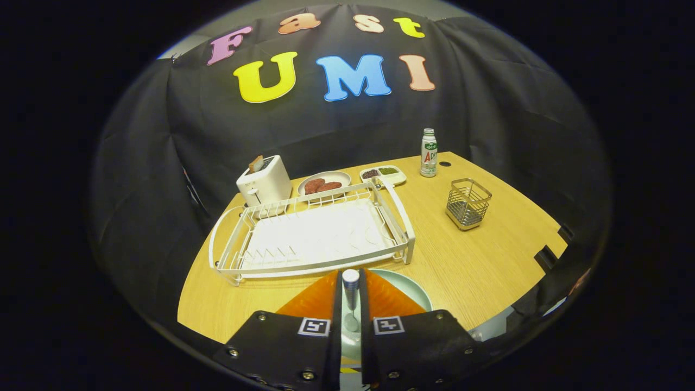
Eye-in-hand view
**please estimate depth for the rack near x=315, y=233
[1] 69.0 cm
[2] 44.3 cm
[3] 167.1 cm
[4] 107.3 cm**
2

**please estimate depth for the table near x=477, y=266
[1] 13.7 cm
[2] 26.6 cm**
2

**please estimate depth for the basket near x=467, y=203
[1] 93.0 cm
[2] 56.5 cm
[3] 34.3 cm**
3

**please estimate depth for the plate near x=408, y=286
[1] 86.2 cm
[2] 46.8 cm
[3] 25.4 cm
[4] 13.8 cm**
3

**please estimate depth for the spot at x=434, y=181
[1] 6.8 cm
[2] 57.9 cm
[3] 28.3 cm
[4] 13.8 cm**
2

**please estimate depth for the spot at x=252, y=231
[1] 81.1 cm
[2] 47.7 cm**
2

